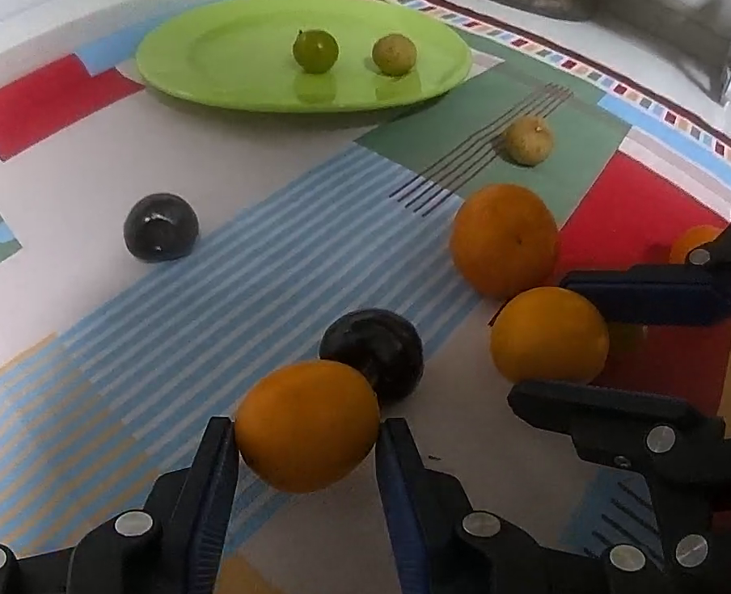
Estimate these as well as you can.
- the orange at <307, 427> depth estimate: 11 cm
- the spot at <39, 357> depth estimate: 15 cm
- the spot at <184, 479> depth estimate: 9 cm
